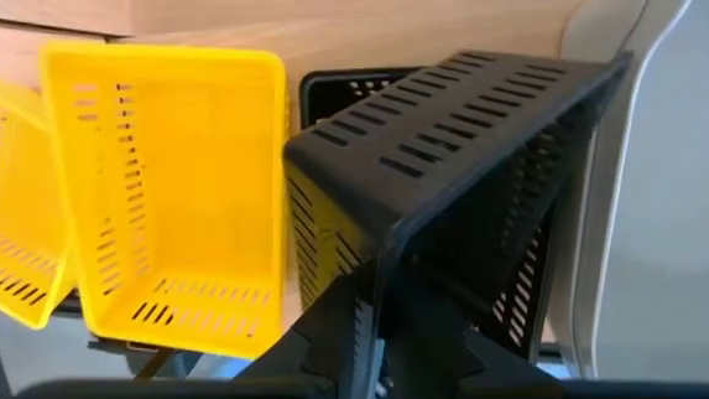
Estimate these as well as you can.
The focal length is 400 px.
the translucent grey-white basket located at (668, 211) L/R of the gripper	right
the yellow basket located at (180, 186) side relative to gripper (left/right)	left
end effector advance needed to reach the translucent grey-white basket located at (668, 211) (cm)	11.3
